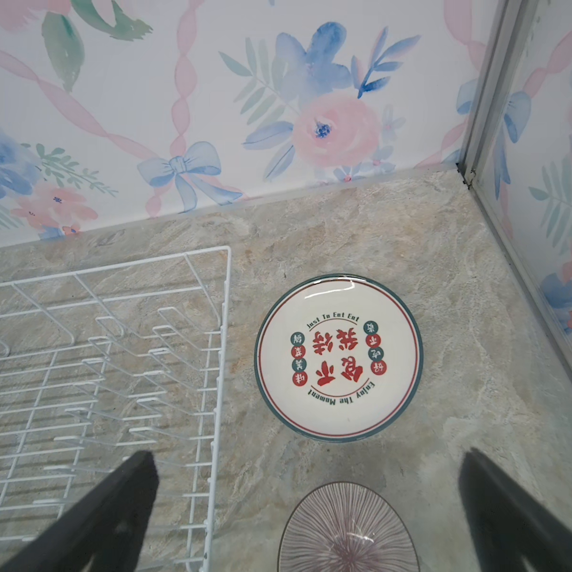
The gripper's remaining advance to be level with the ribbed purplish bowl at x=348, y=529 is 4 inches.
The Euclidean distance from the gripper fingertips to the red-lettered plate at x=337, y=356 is 12 inches.
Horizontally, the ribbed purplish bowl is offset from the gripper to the right.
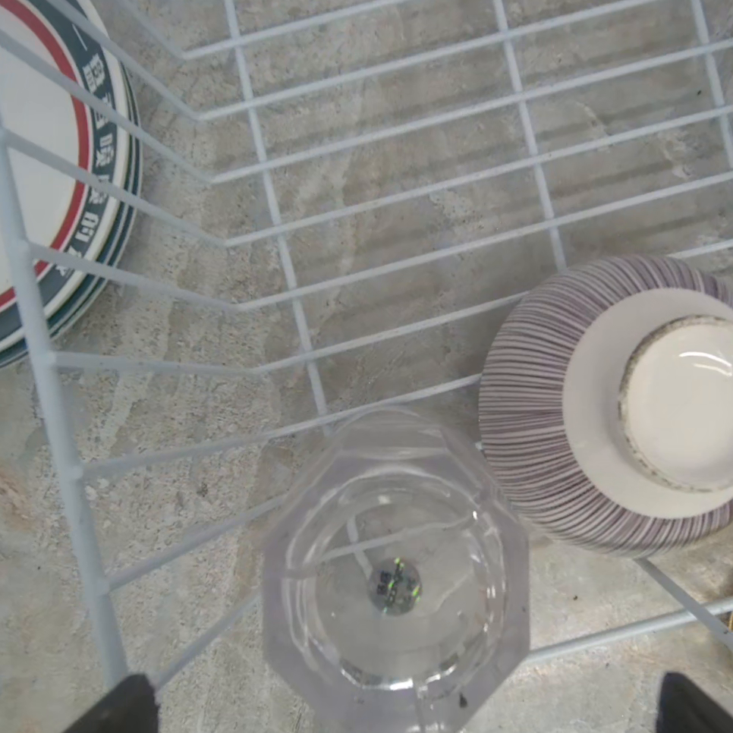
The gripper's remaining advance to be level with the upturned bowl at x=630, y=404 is 3 inches.
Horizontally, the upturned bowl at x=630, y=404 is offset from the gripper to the right.
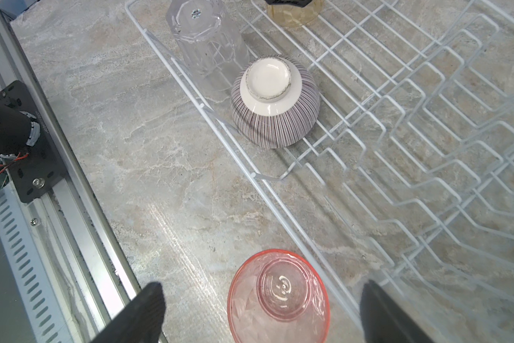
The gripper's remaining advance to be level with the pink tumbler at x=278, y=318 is 5 inches.
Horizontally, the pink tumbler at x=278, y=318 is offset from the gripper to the right.
